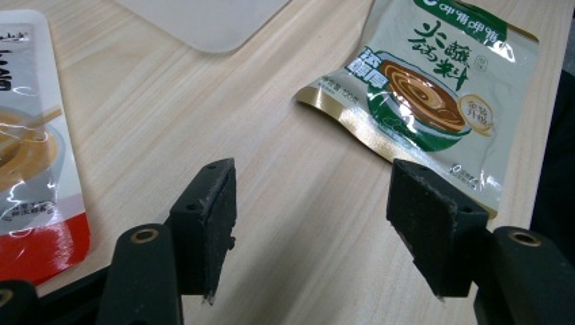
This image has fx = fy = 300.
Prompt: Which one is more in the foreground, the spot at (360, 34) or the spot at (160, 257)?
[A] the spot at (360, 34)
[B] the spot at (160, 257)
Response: B

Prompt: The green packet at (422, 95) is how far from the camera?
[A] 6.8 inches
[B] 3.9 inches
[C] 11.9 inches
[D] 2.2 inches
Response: A

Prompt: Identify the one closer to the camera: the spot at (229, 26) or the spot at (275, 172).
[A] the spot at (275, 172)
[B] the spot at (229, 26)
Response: A

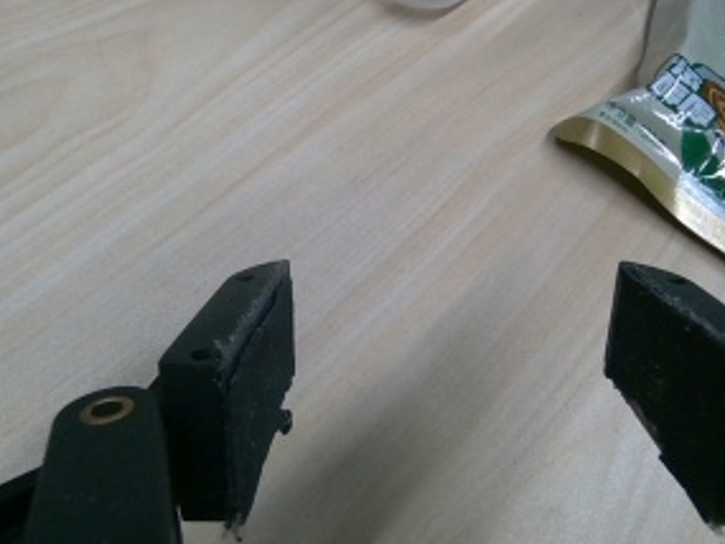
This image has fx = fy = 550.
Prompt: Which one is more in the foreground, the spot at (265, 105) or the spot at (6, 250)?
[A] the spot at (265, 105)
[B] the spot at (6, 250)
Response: B

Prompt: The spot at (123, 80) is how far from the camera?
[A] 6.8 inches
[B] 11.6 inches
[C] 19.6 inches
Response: A

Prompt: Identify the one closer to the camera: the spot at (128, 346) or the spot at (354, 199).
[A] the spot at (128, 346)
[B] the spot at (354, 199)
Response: A

